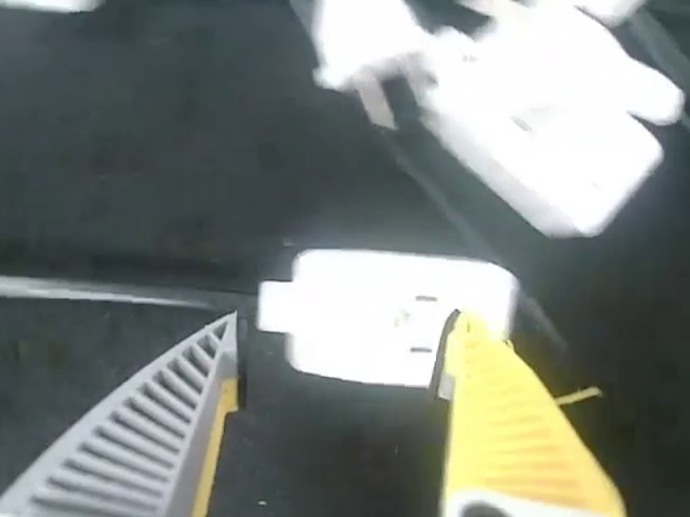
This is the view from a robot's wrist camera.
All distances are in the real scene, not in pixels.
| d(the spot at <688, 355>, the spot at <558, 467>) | 4.1 inches. |
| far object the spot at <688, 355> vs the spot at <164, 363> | The spot at <688, 355>. |
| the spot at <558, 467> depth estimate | 3.5 inches. |
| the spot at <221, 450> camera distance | 6.0 inches. |
